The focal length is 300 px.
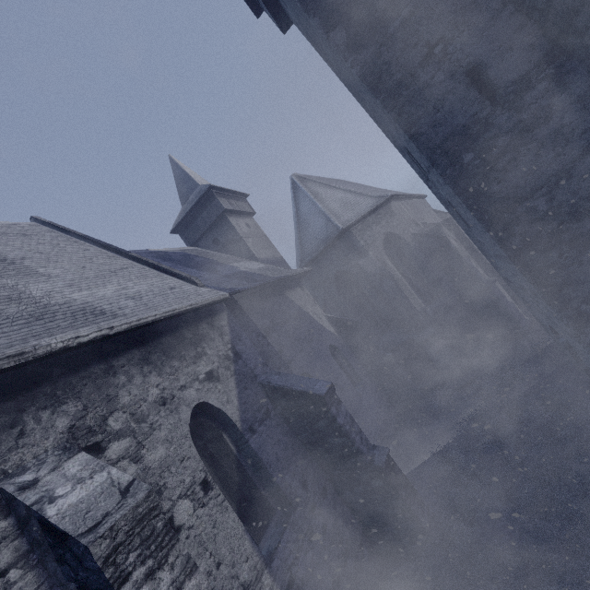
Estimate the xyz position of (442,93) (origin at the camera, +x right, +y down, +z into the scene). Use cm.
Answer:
(280, -381, 558)

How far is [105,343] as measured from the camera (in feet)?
16.1

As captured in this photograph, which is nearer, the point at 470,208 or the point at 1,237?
the point at 470,208

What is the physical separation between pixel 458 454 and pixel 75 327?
30.3 ft

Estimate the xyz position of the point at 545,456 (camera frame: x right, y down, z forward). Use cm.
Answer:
(503, 325, 593)

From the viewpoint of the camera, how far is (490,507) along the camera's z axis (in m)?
6.04

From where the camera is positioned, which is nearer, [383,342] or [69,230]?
[69,230]

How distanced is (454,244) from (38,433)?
43.4 ft

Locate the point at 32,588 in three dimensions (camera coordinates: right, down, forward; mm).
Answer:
(-2606, 2918, 2932)

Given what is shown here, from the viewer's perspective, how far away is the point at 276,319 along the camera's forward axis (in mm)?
9852

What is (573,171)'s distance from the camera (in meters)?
5.01

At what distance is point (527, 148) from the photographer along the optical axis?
5203 mm

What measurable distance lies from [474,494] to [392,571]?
7.41 ft

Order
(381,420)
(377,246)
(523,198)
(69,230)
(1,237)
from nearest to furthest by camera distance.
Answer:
(523,198)
(1,237)
(69,230)
(381,420)
(377,246)

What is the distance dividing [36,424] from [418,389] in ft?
40.4

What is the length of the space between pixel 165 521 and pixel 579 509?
620cm

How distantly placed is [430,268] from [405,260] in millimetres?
1089

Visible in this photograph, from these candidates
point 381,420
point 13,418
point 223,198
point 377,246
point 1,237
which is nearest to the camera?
point 13,418

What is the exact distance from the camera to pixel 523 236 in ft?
17.8

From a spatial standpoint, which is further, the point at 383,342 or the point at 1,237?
the point at 383,342

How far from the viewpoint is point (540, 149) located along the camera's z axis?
514 centimetres

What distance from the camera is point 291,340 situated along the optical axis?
979 centimetres

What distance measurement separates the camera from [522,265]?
18.1 ft
